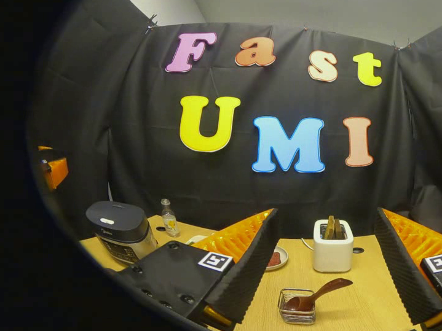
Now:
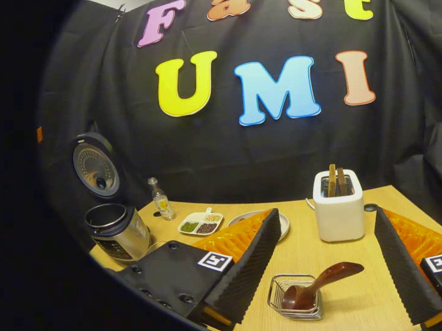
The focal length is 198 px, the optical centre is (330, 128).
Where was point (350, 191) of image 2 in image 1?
[344, 237]
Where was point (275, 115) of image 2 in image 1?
[284, 167]
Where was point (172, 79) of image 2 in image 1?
[196, 115]
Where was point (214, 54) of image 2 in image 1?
[237, 101]
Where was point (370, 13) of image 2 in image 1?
[379, 80]
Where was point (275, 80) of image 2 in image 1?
[288, 136]
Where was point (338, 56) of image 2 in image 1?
[345, 121]
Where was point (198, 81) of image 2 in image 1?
[220, 124]
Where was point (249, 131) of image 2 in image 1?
[259, 177]
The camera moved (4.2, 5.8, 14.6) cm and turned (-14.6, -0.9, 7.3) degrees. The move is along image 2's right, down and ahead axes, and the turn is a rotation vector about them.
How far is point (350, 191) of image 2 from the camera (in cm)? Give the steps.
In image 1: (344, 237)
Lens distortion: too large to triangulate
Depth ≈ 45.3 cm
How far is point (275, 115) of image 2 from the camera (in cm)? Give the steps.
In image 1: (284, 167)
Lens distortion: too large to triangulate
Depth ≈ 83.4 cm
